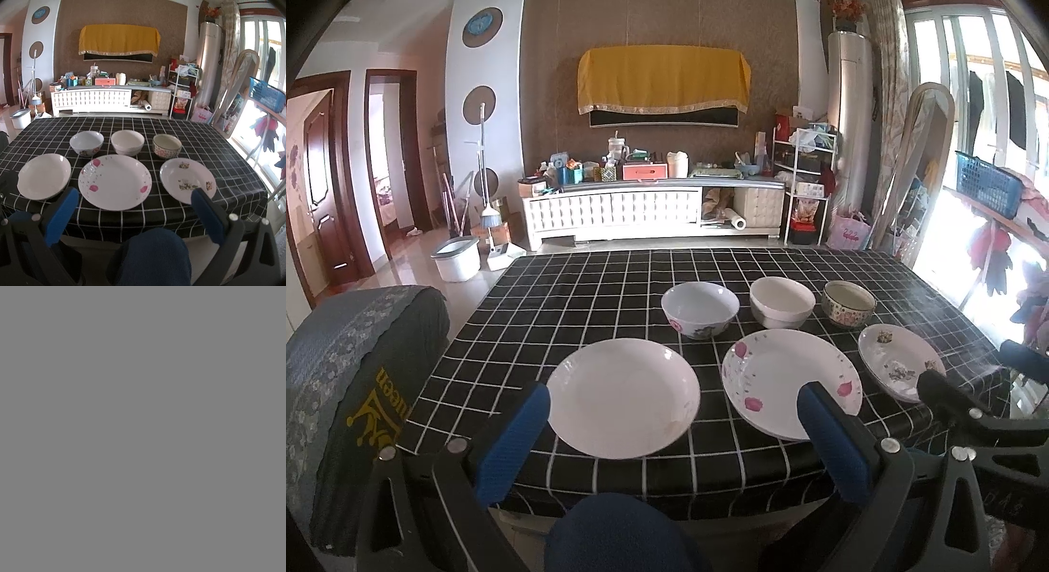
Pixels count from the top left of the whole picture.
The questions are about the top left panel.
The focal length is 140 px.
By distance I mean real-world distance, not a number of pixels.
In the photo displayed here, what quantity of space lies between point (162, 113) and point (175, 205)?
6.178 ft

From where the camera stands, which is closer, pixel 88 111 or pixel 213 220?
pixel 213 220

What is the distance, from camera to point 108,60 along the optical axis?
68.46 inches

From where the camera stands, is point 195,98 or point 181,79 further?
point 195,98

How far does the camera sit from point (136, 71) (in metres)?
1.913

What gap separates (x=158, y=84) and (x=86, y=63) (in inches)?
46.32

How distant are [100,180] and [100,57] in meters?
1.968

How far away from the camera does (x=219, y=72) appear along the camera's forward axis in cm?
171.9

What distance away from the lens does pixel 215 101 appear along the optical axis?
77.11 inches

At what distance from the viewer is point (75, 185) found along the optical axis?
0.326 metres

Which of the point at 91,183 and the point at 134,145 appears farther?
the point at 134,145

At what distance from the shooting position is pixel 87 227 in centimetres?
25.1

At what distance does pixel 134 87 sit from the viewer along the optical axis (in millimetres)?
1745

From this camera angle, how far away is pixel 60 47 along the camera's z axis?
1.430m

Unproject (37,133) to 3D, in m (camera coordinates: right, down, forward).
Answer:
(-0.523, -0.057, 0.519)

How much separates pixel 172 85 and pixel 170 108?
1.200 ft

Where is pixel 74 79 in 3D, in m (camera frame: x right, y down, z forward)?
(-0.922, -0.889, 1.532)
